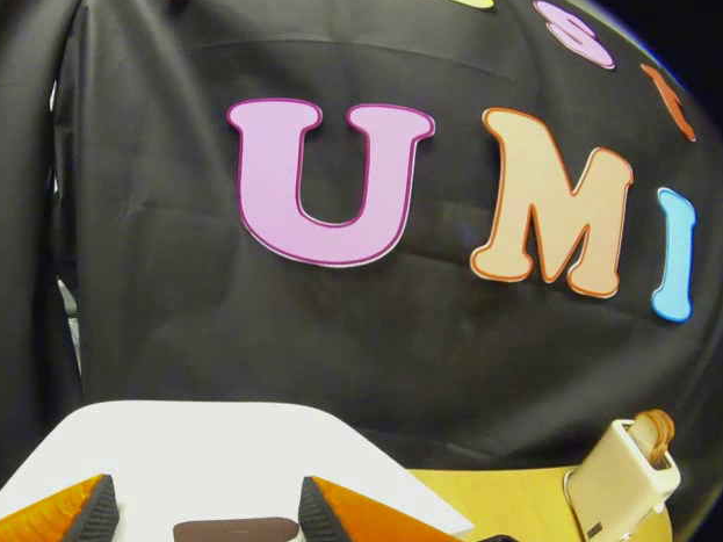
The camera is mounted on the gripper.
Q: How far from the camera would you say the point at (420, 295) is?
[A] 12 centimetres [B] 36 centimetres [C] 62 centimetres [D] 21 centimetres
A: [C]
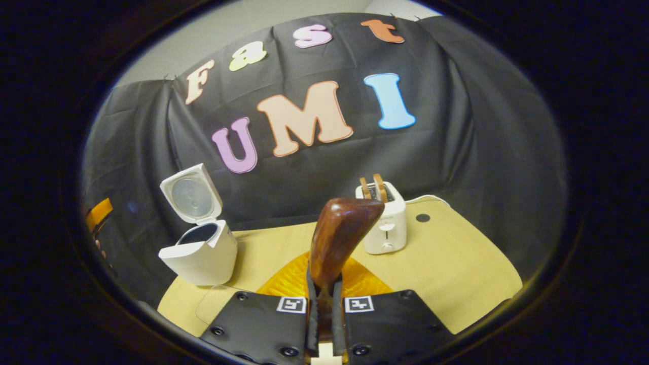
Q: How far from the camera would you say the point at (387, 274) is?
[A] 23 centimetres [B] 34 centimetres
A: [B]
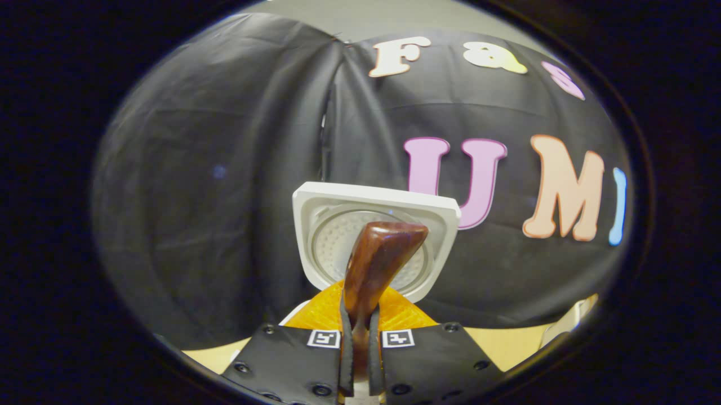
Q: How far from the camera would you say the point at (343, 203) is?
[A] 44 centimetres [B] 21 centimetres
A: [B]
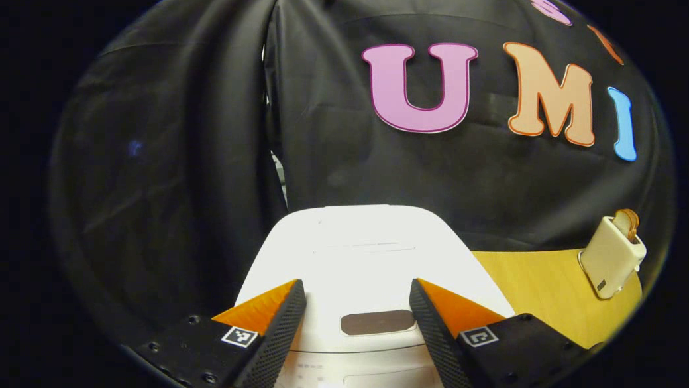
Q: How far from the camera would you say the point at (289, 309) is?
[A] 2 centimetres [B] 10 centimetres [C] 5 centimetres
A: [B]
